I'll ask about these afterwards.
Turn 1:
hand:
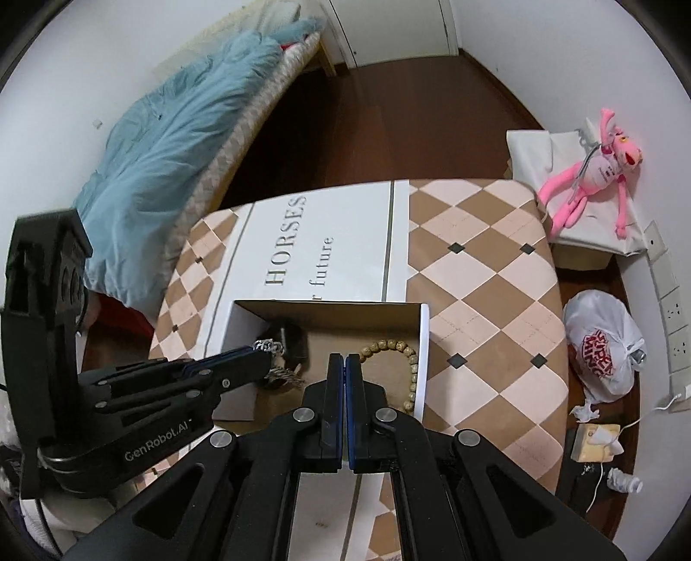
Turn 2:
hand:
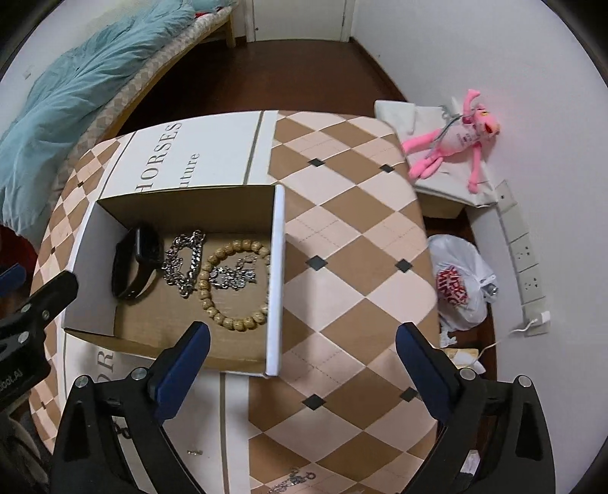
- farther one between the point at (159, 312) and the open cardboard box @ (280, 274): The point at (159, 312)
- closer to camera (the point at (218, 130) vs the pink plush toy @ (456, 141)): The point at (218, 130)
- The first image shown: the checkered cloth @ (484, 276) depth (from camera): 243mm
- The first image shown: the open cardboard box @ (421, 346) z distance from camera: 170mm
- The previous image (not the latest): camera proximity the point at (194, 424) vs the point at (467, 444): The point at (467, 444)
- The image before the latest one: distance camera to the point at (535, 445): 162mm
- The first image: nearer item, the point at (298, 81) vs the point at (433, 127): The point at (433, 127)
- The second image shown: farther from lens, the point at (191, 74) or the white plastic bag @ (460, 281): The point at (191, 74)
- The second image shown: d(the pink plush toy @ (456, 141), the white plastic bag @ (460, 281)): 420mm
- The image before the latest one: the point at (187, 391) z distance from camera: 102mm
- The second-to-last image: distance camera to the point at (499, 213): 263mm
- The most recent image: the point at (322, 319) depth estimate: 188mm
